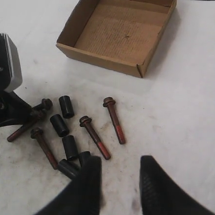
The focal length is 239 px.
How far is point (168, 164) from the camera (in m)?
0.32
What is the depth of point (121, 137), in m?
0.34
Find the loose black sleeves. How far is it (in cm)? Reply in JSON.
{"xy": [66, 105], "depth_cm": 38.0}
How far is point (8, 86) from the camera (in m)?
0.28
